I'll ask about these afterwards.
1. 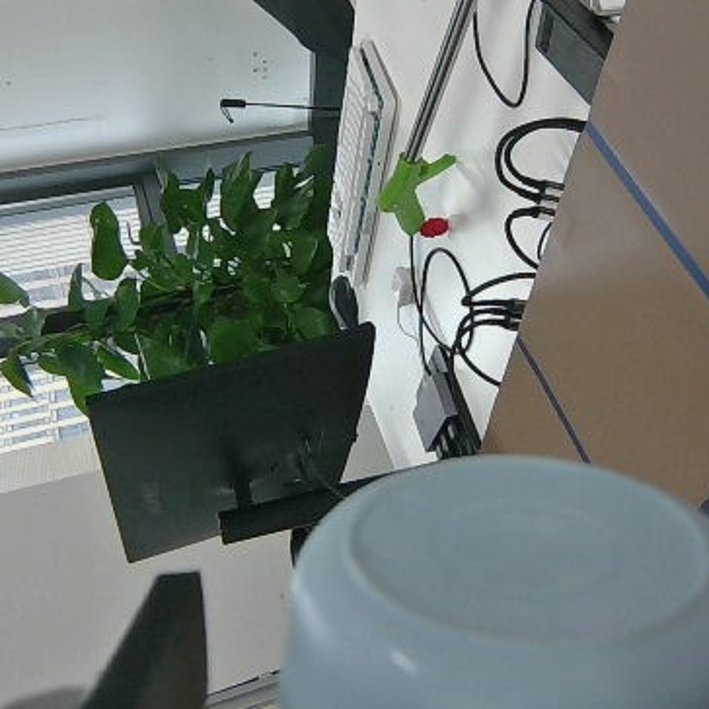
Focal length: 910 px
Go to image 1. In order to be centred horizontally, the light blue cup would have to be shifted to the left.
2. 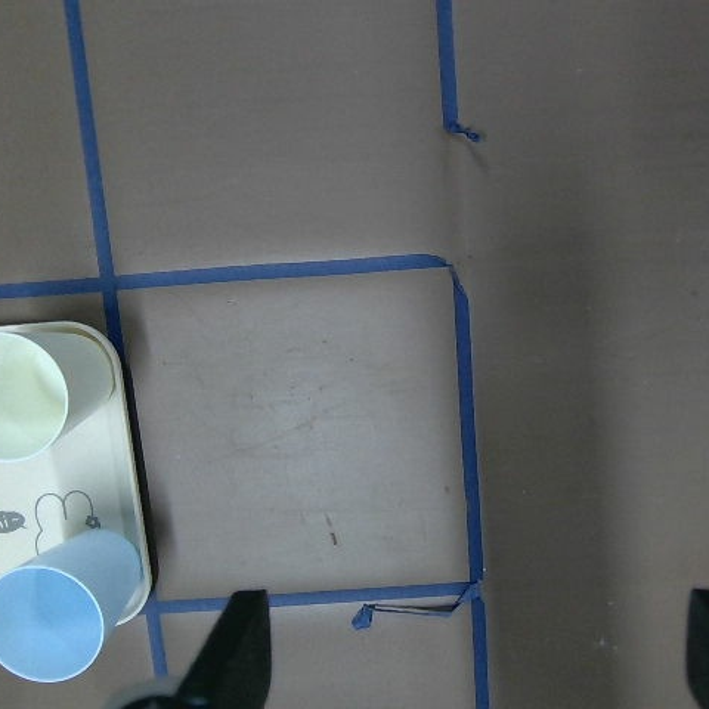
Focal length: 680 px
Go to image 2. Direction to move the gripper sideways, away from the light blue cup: right.
